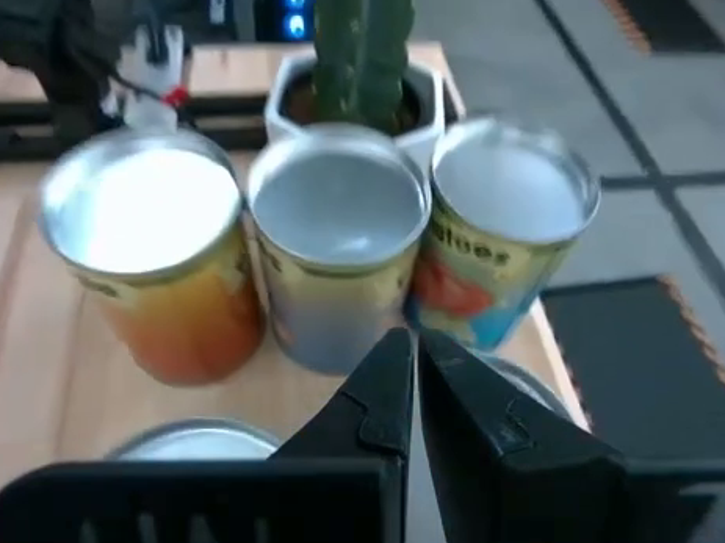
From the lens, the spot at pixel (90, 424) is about 0.373 m away.
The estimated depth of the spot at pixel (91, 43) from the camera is 0.442 m.
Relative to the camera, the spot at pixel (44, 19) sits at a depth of 0.406 m.
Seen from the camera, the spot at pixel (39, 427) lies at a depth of 0.369 m.
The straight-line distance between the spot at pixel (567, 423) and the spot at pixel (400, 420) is 0.022 m.
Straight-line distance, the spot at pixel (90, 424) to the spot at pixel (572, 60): 2.225 m.
